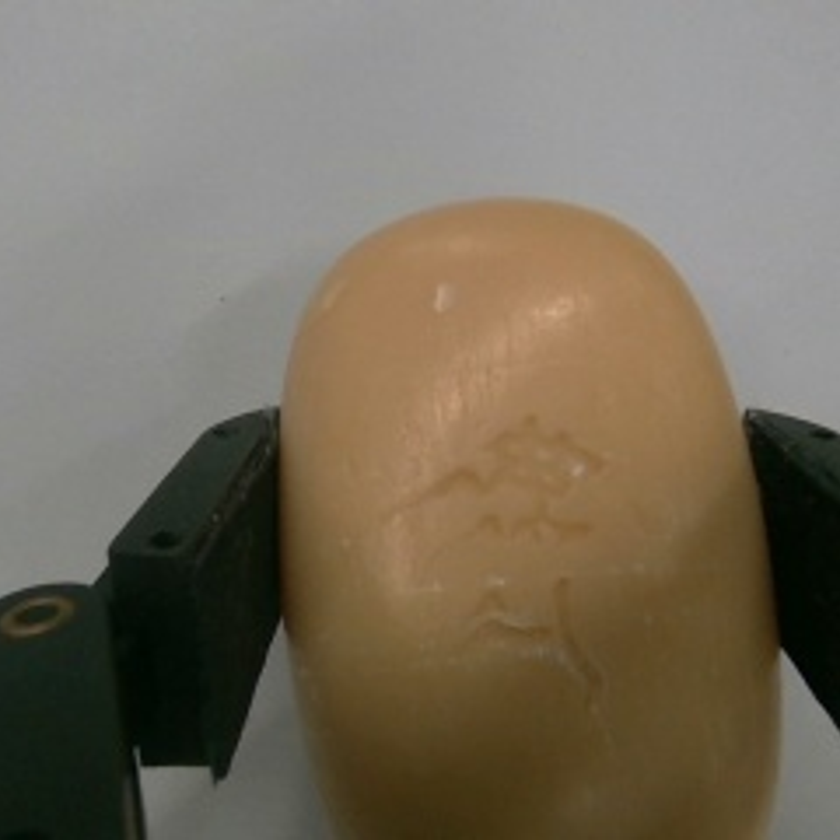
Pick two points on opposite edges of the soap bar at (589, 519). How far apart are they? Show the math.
Actual span ≈ 5.3 cm
Edges: (281, 519), (761, 519)
Span in the image = 761 − 281 = 480 px
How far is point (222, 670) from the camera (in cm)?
7.3
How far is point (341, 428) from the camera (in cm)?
8.2
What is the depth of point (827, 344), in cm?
14.2
